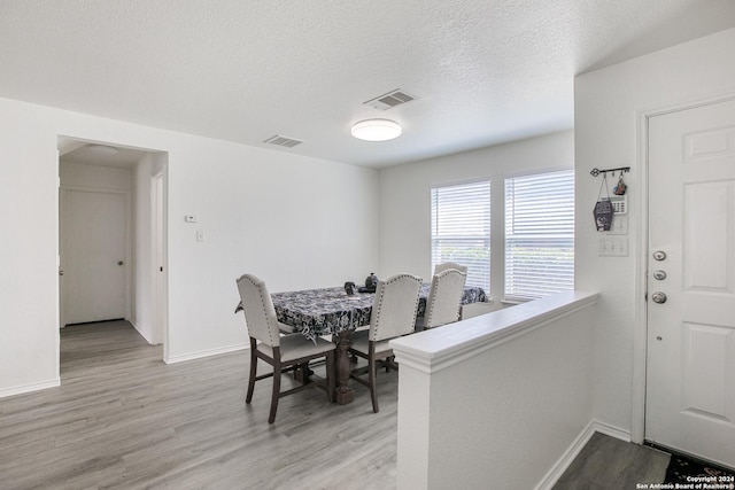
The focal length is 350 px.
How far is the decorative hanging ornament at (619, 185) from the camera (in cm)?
213.5
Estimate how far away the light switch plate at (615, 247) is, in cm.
218.6
